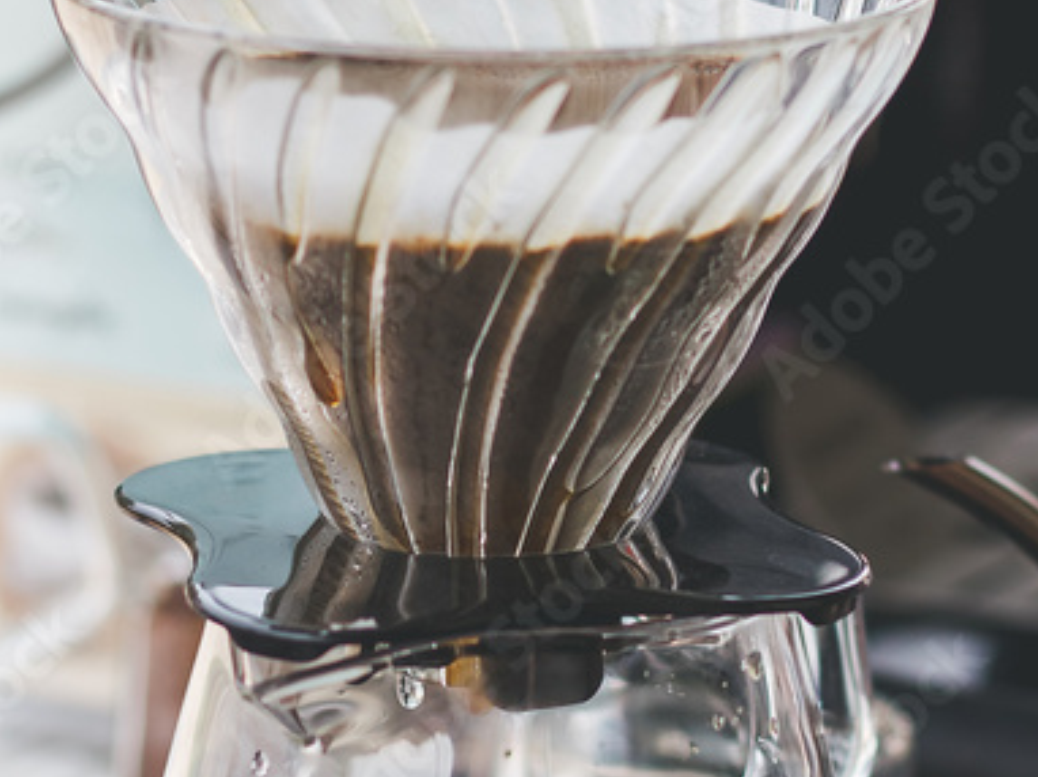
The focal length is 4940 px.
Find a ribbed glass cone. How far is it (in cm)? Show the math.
Location: (493, 172)
Endpoints: (142, 172), (835, 172)
Span in the image = 835 - 142 = 693 px
Physical span ≈ 8.6 cm
Depth = focal length * physical span / span in the image = 4940 * 8.6 / 693 = 61.3 cm
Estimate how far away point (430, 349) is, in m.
0.606
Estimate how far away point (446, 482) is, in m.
0.616
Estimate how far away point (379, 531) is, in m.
0.622
